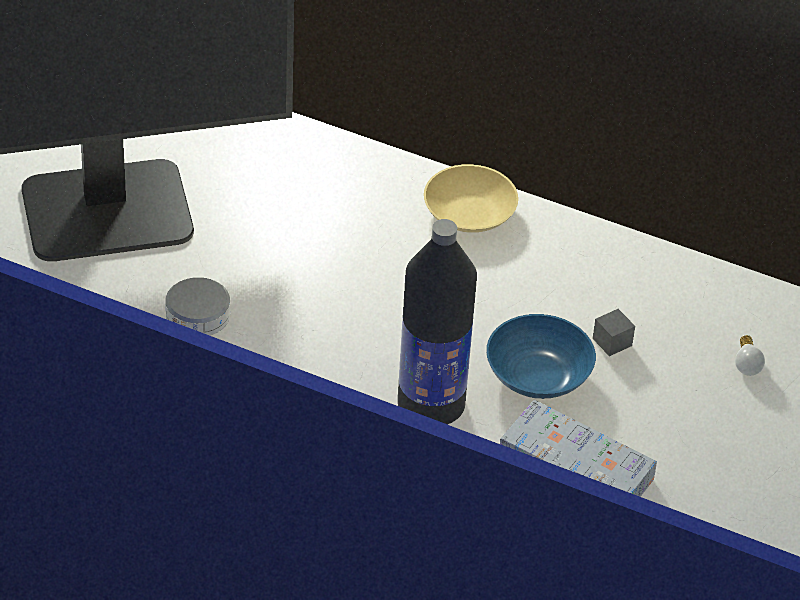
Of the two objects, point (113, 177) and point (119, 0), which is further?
point (113, 177)

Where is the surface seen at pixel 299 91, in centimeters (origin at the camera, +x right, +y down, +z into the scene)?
(-16.4, -34.0, 409.6)

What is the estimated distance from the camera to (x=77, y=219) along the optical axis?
3.44 metres

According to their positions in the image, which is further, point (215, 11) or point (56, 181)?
point (56, 181)

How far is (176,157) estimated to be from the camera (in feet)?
11.64

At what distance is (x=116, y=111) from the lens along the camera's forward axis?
3.33 m

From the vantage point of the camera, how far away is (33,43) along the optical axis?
126.80 inches

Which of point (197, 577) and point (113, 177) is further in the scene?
point (113, 177)

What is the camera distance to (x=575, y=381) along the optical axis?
10.689 feet

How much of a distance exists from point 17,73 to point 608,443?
897 mm

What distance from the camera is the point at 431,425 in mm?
2631

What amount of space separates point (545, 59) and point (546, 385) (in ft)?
2.40

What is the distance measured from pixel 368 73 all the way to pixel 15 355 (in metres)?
1.28

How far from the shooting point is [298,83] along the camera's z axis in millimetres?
4085

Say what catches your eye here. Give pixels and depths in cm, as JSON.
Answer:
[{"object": "monitor", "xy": [127, 92], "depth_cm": 331.6}, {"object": "bottle", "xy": [437, 327], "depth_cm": 308.1}]

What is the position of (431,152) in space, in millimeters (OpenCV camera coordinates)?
(51, -238, 4056)

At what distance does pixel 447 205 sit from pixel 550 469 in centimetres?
95.7

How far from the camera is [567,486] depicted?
8.472ft
